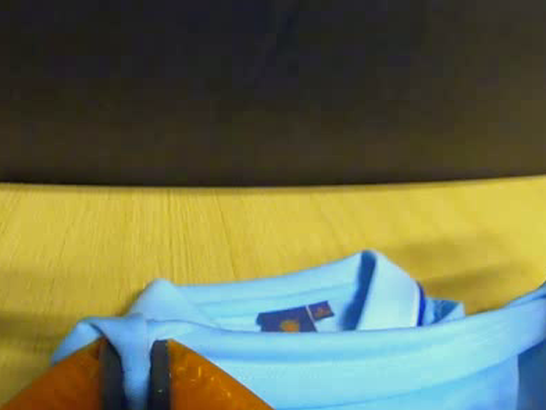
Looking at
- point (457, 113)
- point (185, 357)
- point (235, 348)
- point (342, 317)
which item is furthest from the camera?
point (457, 113)

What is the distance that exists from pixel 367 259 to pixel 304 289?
48 millimetres

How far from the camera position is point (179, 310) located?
20.8 centimetres

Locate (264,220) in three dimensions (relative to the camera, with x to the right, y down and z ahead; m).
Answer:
(-0.005, 0.012, 0.299)

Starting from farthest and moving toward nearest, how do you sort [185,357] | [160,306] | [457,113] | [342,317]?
[457,113] → [342,317] → [160,306] → [185,357]

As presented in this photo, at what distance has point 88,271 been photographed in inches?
9.14

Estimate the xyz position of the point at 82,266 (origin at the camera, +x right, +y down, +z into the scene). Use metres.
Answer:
(-0.106, 0.042, 0.235)

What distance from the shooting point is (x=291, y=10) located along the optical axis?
0.201 metres

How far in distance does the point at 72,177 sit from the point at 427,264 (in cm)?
24.6

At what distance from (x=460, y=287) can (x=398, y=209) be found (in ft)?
0.298

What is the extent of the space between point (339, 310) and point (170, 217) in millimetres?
128

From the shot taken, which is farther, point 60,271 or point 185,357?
point 60,271

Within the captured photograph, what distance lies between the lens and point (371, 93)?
26.0 cm

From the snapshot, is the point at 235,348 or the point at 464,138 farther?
the point at 464,138

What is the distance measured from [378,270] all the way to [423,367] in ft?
0.267

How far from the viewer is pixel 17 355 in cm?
17.8

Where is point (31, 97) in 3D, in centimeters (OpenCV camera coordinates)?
(-13.1, -6.5, 20.9)

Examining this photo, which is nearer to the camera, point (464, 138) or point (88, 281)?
point (88, 281)

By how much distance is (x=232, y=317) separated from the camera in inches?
8.89

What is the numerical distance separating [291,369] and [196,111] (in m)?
0.162

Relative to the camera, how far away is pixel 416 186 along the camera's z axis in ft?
1.212

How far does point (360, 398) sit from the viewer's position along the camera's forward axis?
17.6 centimetres

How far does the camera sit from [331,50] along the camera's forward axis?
22.8cm
